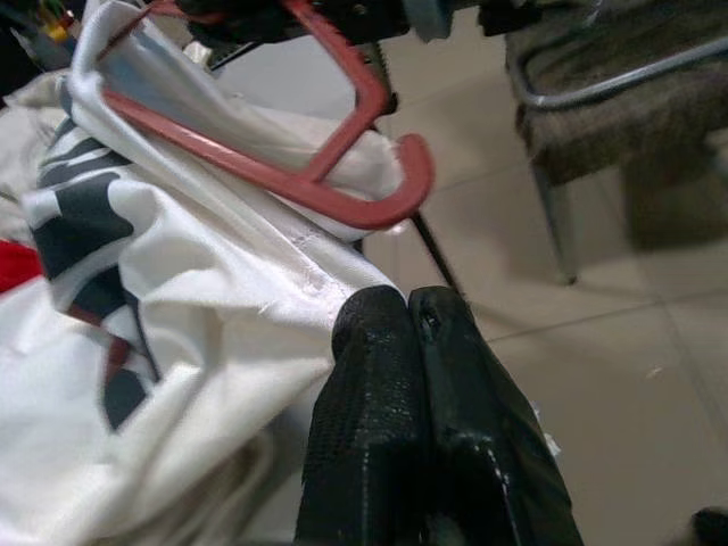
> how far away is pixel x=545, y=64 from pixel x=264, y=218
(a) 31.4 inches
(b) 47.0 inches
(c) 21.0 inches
a
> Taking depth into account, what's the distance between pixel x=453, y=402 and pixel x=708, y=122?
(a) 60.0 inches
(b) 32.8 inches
b
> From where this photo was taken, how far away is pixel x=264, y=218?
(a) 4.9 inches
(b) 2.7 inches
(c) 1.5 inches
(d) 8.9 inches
a
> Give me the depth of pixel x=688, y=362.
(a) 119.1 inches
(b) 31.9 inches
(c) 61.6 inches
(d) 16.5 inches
b
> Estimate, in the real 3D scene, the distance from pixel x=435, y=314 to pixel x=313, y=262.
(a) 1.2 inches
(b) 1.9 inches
b
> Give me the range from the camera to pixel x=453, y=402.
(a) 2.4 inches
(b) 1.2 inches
a
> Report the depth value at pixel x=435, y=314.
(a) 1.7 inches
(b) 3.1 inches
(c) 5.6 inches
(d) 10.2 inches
b
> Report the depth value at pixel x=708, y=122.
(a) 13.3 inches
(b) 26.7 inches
b
